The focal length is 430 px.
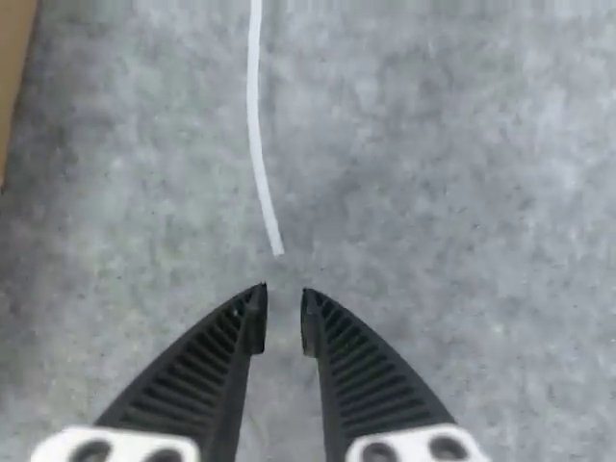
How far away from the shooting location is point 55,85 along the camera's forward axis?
0.127 metres

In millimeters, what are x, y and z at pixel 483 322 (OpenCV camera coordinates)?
(59, 32, 153)

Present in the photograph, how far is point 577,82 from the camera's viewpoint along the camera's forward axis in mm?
154

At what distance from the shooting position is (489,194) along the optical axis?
0.151m

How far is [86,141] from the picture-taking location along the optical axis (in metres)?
0.129

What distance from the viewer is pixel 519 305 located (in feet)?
0.510

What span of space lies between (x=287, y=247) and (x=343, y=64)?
0.062 metres

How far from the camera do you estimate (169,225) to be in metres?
0.134

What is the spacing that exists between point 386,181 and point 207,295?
0.069 m

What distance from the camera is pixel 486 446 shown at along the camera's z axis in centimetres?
15.7

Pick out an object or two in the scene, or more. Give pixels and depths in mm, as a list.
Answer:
- box wall (14,76): 119 mm
- thin white tube (258,144): 137 mm

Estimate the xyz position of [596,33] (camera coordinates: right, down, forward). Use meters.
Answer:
(0.100, -0.071, 0.154)

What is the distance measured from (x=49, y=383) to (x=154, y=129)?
0.083 metres

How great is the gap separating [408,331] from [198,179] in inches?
3.38

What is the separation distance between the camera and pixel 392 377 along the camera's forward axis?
0.095m
